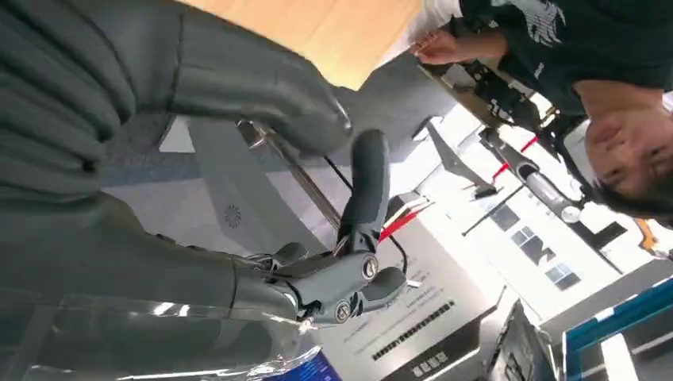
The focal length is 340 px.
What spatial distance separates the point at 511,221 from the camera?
18.384 ft

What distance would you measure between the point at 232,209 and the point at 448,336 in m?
4.962

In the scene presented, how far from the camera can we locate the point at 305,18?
479 millimetres

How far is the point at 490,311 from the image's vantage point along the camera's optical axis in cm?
494.2

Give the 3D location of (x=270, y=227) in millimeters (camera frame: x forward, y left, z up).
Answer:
(1271, 247, -128)

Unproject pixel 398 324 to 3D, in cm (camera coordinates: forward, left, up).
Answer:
(566.4, -102.1, -217.5)

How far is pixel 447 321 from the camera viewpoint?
5259mm

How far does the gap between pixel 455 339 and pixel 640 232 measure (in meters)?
4.294

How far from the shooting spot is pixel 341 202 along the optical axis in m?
3.958

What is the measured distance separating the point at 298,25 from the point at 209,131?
1.029 meters

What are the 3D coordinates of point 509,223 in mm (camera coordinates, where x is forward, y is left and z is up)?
(5613, -2837, -504)

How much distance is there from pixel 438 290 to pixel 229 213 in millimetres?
4665

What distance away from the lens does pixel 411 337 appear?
5570 millimetres

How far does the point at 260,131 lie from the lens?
5.781 feet

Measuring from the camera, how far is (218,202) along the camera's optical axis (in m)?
1.381

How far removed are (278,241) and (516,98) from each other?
4.607 ft

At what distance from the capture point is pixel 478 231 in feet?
19.229
